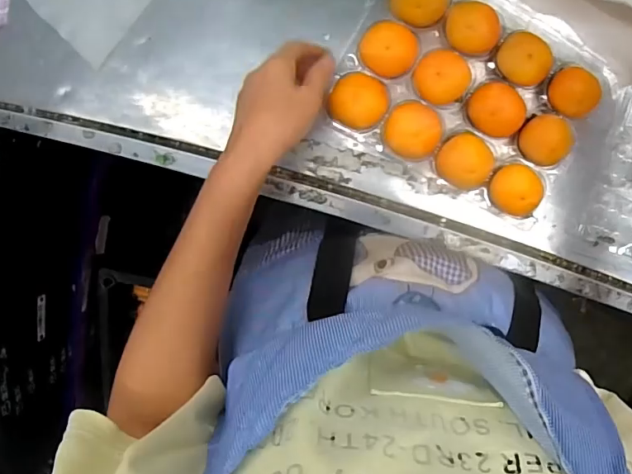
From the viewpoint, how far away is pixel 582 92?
1.293 feet

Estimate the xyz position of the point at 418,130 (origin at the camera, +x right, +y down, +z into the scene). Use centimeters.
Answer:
(8.3, -9.1, 41.9)

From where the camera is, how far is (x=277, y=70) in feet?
1.24

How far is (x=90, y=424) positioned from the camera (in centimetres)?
26.2

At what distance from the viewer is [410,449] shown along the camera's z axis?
0.624ft

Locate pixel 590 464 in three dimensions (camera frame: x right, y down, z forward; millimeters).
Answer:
(115, 96, 178)

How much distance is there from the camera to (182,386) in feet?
1.06

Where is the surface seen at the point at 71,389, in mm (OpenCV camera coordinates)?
(-482, 265, 867)

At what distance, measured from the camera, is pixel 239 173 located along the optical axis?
34.6 cm

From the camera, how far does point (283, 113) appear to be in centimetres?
36.5

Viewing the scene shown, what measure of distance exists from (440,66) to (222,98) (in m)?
0.20

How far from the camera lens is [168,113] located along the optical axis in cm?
48.1

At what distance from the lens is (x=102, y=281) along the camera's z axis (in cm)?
81.2
